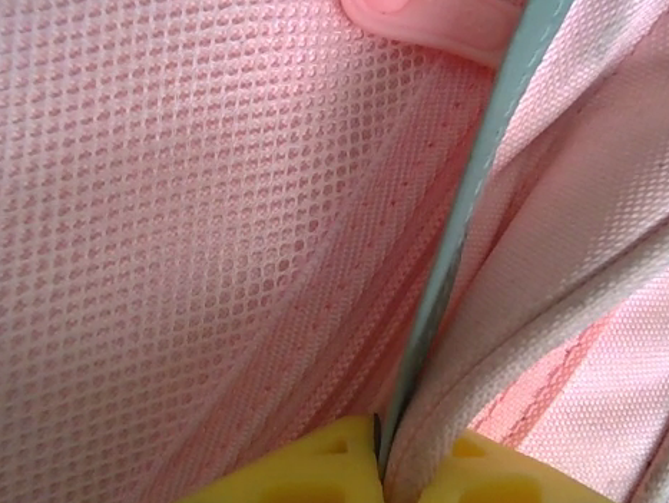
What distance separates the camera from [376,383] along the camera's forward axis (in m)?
0.105

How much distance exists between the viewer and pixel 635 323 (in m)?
0.107

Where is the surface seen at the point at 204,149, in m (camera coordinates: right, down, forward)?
(-0.022, -0.017, 0.098)

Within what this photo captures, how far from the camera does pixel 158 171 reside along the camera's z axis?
0.317ft

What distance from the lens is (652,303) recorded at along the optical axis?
107 millimetres

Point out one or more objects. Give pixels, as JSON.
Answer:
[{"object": "pink mesh", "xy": [181, 187]}, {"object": "grey reflective strip", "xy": [520, 83]}]

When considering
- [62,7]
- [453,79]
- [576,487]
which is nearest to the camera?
[576,487]

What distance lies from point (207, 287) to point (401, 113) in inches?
1.94

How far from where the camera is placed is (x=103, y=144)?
93 millimetres

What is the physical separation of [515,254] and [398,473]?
0.037m

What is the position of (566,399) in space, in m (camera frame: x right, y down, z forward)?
(0.045, 0.029, 0.108)

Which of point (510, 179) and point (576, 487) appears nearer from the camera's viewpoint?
point (576, 487)

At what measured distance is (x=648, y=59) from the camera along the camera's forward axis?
0.096 metres

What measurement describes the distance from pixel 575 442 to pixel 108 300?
0.295 feet

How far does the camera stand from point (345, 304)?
107mm

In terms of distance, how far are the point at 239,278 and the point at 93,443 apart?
0.119 ft

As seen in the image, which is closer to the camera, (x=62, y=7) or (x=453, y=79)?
(x=62, y=7)

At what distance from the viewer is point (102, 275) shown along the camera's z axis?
95 millimetres
